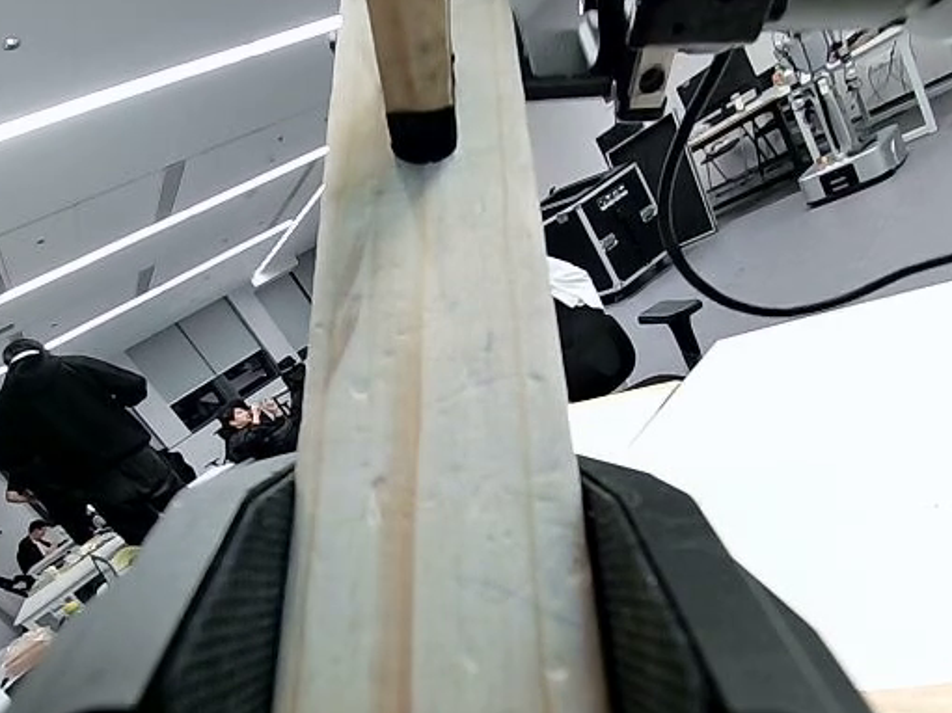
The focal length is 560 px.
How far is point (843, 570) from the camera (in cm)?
39.9
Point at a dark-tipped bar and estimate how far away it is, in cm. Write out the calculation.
Pixel: (407, 40)
Endpoints: (376, 55), (451, 48)
Span in pixels = sqrt((451 - 376)^2 + (55 - 48)^2) = 75 px
Real span ≈ 1.2 cm
Depth = focal length * real span / span in pixels = 560 * 1.2 / 75 = 9.0 cm
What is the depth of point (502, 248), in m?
0.096
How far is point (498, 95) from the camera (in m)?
0.115
